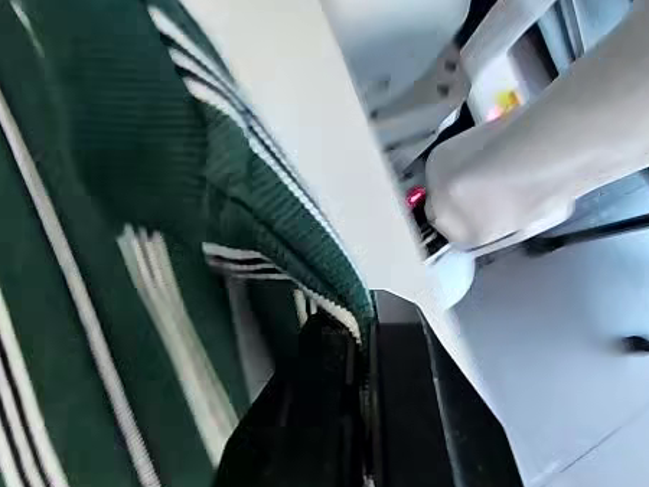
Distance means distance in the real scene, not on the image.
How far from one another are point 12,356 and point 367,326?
9.4 cm

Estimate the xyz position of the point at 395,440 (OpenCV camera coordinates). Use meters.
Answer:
(0.009, 0.026, 0.055)

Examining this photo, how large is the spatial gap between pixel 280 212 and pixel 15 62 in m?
0.096

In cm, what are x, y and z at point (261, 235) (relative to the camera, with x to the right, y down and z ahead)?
(-1.4, -0.2, 9.7)

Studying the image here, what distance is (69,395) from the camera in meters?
0.108

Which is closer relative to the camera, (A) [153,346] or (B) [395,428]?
(B) [395,428]

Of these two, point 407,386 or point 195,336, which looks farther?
point 195,336

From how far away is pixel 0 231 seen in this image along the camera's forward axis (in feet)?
0.383

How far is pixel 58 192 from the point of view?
0.120m

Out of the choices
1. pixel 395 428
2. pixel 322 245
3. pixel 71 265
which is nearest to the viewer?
pixel 395 428

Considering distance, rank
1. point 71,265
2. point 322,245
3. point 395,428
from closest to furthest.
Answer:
point 395,428, point 322,245, point 71,265

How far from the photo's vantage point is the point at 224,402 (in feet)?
0.358

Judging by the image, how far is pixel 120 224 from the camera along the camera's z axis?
0.118m

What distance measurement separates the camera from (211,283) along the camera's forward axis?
0.370ft

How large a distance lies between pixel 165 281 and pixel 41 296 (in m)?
0.032

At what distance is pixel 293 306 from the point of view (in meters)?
0.104

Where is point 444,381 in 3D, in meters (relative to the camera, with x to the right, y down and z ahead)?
(0.018, 0.020, 0.062)

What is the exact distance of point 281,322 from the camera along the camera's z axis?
0.107 m

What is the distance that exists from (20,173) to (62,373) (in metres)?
0.054

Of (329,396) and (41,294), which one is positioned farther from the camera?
(41,294)

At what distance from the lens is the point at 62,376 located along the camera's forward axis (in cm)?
10.9

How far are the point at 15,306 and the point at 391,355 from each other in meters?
0.101

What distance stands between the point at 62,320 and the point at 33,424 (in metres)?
0.026
